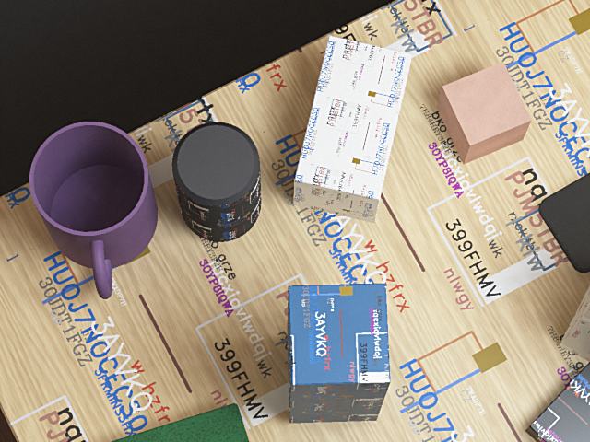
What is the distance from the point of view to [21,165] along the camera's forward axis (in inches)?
88.34

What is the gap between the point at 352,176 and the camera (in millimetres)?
1416

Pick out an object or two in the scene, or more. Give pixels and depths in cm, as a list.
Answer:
- block (483, 112): 145.3 cm
- box (337, 352): 126.9 cm

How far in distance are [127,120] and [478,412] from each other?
95.4cm

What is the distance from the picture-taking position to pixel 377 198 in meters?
1.413

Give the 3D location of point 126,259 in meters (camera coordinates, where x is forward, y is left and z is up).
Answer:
(1.463, 0.135, -0.031)

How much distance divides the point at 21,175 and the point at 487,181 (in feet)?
3.048

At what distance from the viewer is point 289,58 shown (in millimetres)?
1520

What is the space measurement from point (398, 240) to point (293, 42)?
892 mm

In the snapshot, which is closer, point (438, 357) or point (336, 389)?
point (336, 389)

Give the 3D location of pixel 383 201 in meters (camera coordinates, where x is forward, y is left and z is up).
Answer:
(1.490, -0.072, 0.016)

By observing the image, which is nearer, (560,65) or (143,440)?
(143,440)

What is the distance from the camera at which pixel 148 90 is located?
2227 millimetres

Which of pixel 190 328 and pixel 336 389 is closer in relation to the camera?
pixel 336 389

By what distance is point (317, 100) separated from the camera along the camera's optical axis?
1.432 metres

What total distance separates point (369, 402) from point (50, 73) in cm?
79.3

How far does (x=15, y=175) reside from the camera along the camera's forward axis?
2266 millimetres

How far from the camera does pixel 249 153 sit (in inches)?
54.01
